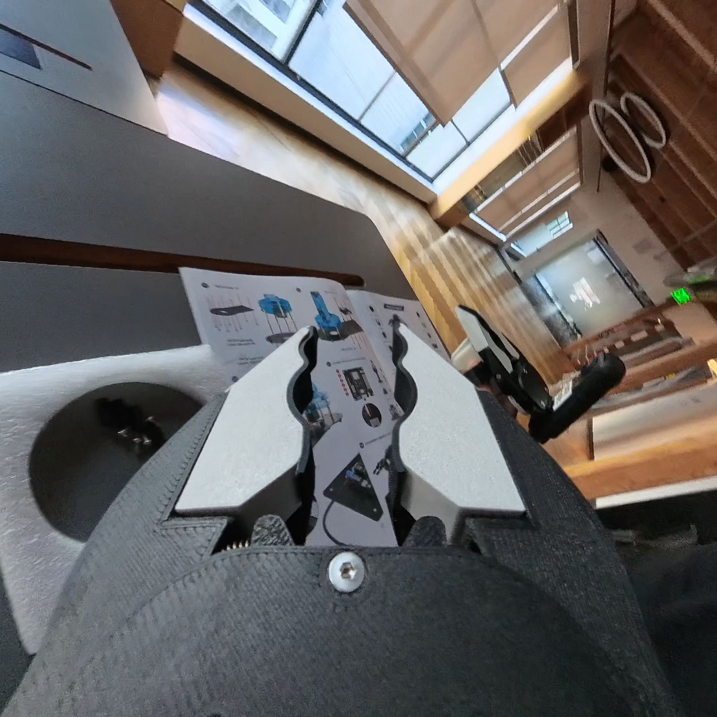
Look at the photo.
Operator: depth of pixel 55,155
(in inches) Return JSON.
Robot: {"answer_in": 8.9}
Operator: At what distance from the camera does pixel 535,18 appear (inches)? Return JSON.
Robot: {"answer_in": 141.2}
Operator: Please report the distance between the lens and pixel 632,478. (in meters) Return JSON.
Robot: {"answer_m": 1.916}
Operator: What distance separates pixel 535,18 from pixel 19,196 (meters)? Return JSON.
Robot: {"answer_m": 5.588}
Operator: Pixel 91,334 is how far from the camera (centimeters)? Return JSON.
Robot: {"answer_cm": 18.9}
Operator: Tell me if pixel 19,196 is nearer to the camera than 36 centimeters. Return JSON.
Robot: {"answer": true}
